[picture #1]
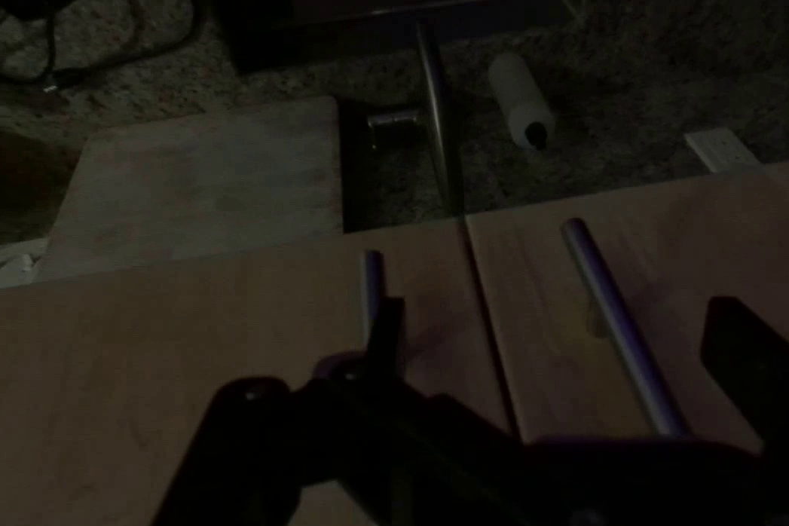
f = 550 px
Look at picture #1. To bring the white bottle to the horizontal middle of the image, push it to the left.
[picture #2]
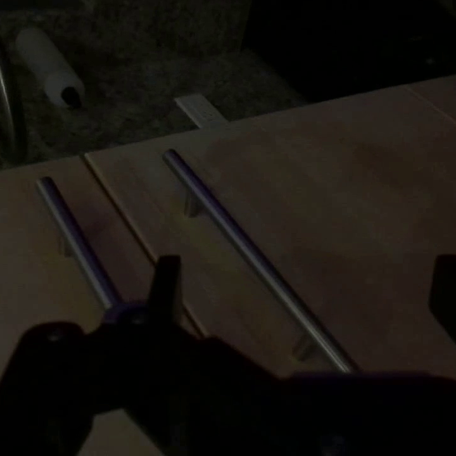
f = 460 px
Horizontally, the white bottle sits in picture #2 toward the left.
